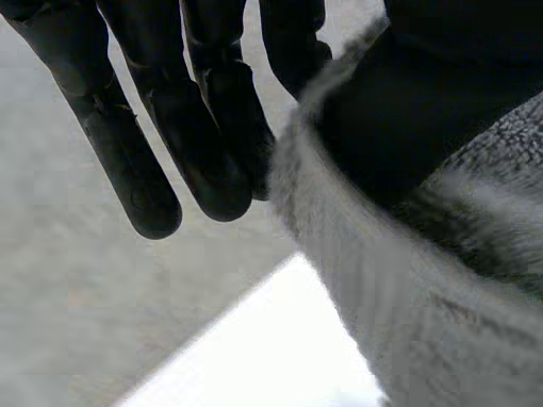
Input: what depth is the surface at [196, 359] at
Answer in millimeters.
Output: roughly 536 millimeters
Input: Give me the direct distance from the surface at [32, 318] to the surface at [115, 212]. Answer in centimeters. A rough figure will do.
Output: roughly 17 centimeters
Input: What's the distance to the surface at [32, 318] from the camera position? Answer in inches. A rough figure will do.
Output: roughly 20 inches
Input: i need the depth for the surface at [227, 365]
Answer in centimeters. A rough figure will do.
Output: roughly 49 centimeters
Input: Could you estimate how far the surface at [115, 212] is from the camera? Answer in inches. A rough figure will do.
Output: roughly 22 inches
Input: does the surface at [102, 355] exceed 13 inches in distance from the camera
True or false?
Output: true
